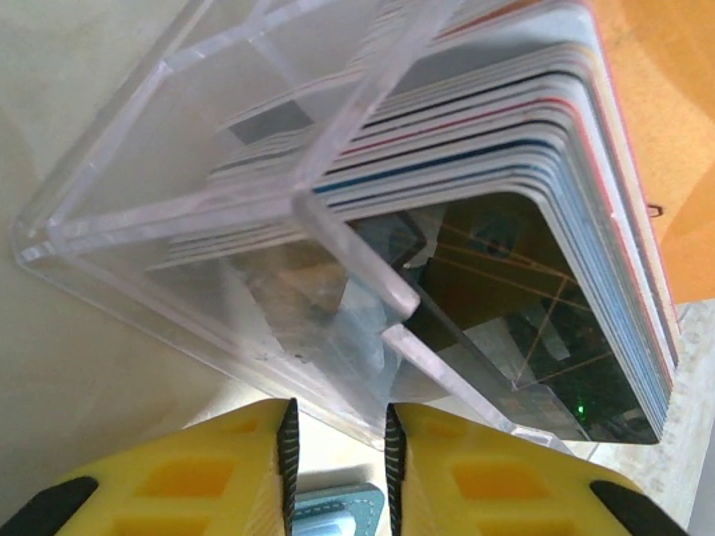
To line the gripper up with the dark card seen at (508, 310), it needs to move 0.020 m right.
